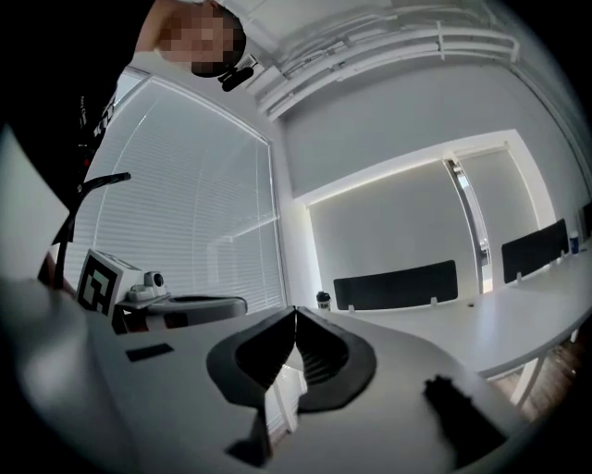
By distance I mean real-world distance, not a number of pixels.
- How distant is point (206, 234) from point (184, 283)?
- Best guess: 253 millimeters.
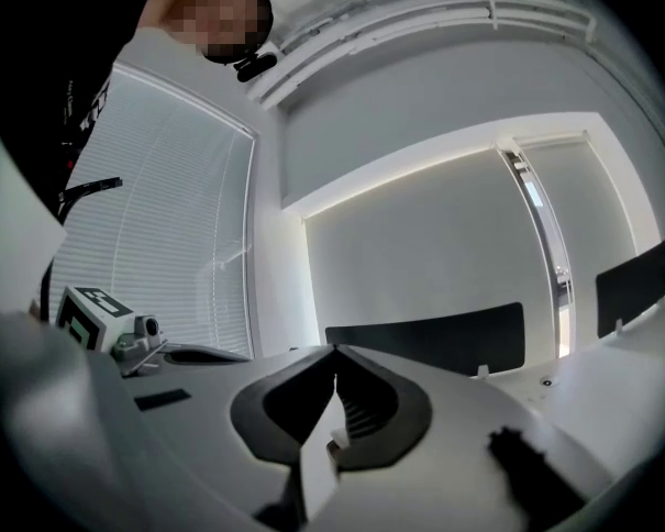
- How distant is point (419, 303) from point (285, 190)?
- Best guess: 1064 millimeters.
